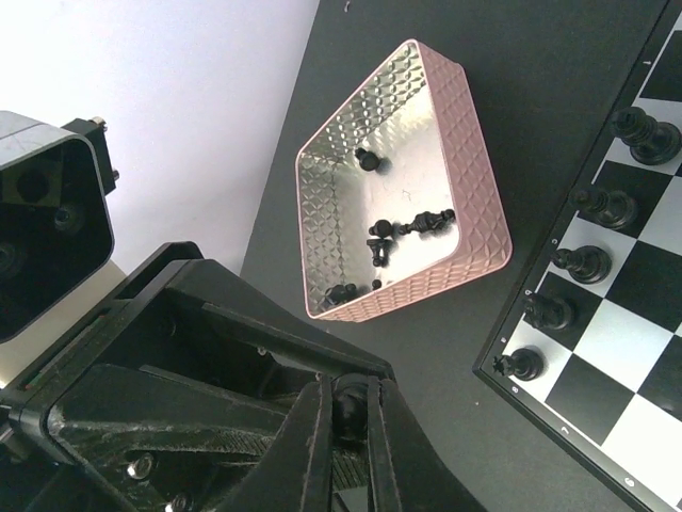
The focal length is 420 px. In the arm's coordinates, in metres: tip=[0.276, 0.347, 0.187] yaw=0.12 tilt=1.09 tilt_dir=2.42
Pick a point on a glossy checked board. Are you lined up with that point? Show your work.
Glossy checked board: pixel (604, 397)
Spot straight below the gripper: (630, 386)
Offset right in the image ≈ -0.012 m
Offset up in the image ≈ -0.005 m
Image right, in the arm's axes = (cos(yaw), sin(yaw)) = (cos(0.12), sin(0.12)) = (0.993, 0.120)
Image up, in the arm's axes = (-sin(yaw), cos(yaw)) = (-0.120, 0.993)
Move = offset right × image right + offset up × image up = -0.012 × (0.993, 0.120) + (-0.005) × (-0.120, 0.993) = (-0.011, -0.006) m
Goal = tip + move = (0.276, 0.347) + (-0.011, -0.006) = (0.265, 0.341) m
Distance to move = √((-0.011)² + (-0.006)²) = 0.013 m
Lined up (within 0.02 m)? 0.013 < 0.02, so yes
